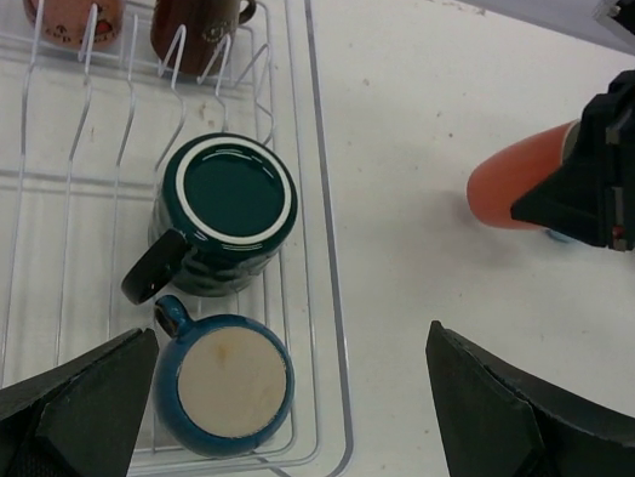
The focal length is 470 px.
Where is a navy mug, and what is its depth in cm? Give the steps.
Position in the image: (223, 384)
Edges: (221, 457), (225, 315)
Size in pixels = √((225 − 221)² + (457 − 315)²) = 142 px
Actual size ≈ 7.9 cm
Depth = focal length × actual size / size in pixels = 470 × 7.9 / 142 = 26.1 cm
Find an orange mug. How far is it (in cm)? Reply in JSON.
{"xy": [72, 11], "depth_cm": 32.7}
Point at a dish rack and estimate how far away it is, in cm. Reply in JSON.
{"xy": [45, 145], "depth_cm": 35.1}
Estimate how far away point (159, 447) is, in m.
0.32
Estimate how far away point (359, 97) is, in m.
0.48
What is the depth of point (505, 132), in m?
0.54
